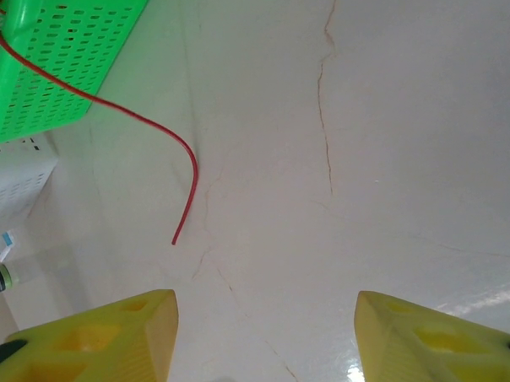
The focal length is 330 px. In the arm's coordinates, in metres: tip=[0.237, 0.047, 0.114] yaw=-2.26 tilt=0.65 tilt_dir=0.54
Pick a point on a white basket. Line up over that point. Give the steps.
White basket: at (24, 164)
Spot straight below the gripper: (379, 210)
Gap right in the picture ≈ -0.353 m
Gap up in the picture ≈ -0.009 m (as if seen from straight overhead; perspective puts the point's pixel above the landing spot)
Picture right, in the arm's axes = (cos(yaw), sin(yaw)) = (cos(-2.26), sin(-2.26)) = (-0.636, -0.772)
Picture up, in the arm's axes = (-sin(yaw), cos(yaw)) = (0.772, -0.636)
Move = gap right × picture right + gap up × picture up = -0.353 × (-0.636, -0.772) + (-0.009) × (0.772, -0.636) = (0.218, 0.278) m
New position = tip + move = (0.237, 0.047) + (0.218, 0.278) = (0.455, 0.325) m
Length of the move = √(0.218² + 0.278²) = 0.353 m
Lined up before the move (within 0.02 m)? 0.353 ≥ 0.02, so no
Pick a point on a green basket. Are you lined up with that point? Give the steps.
Green basket: at (71, 29)
Spot straight below the gripper: (379, 210)
Gap right in the picture ≈ -0.186 m
Gap up in the picture ≈ 0.100 m
Picture right, in the arm's axes = (cos(yaw), sin(yaw)) = (cos(-2.26), sin(-2.26)) = (-0.636, -0.772)
Picture up, in the arm's axes = (-sin(yaw), cos(yaw)) = (0.772, -0.636)
Move = gap right × picture right + gap up × picture up = -0.186 × (-0.636, -0.772) + 0.100 × (0.772, -0.636) = (0.195, 0.080) m
New position = tip + move = (0.237, 0.047) + (0.195, 0.080) = (0.432, 0.127) m
Length of the move = √(0.195² + 0.080²) = 0.211 m
Lined up (within 0.02 m)? 0.211 ≥ 0.02, so no
